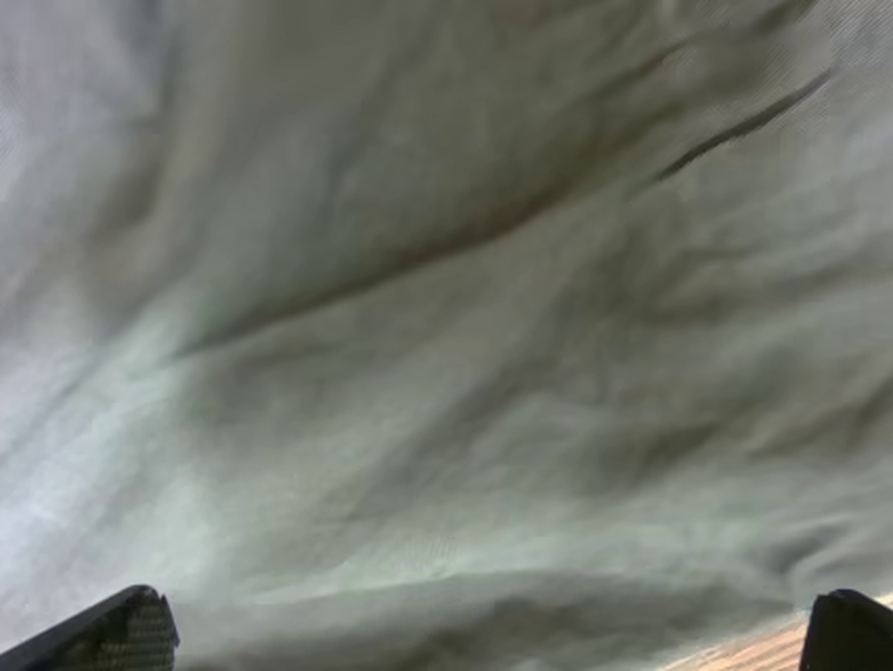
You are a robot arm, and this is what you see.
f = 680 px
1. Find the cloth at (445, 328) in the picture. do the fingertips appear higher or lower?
Lower.
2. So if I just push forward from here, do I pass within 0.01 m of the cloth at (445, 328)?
No.
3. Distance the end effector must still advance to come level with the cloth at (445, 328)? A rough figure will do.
5 cm.
